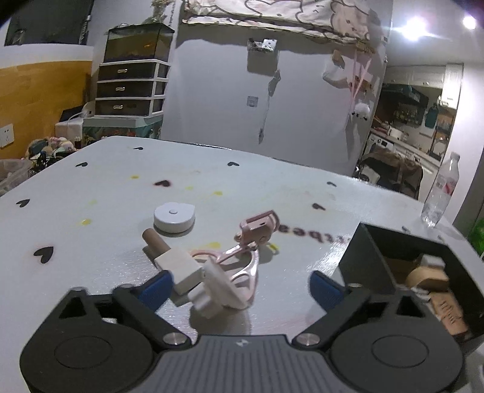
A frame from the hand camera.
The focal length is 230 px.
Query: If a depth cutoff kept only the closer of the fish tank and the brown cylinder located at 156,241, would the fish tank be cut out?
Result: yes
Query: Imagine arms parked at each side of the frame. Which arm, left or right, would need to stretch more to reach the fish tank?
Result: right
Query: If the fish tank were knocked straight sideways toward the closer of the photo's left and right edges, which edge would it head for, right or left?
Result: left
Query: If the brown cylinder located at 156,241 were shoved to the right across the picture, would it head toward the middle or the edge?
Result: the middle
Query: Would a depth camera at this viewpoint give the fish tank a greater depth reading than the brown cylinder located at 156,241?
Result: yes
